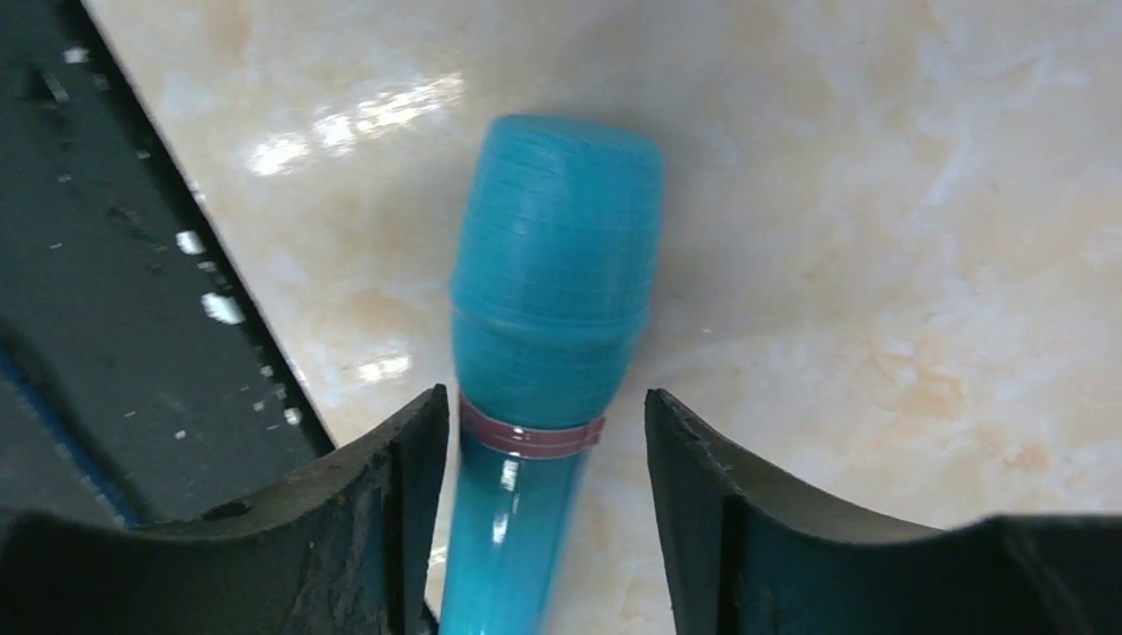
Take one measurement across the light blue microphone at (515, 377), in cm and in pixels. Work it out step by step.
Real size ≈ 3.5 cm
Endpoints: (456, 369), (615, 392)
Size in the image = √((615 - 456)² + (392 - 369)²) = 161 px
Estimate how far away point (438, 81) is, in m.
0.133
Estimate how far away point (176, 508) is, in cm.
17.1
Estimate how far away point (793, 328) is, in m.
0.164
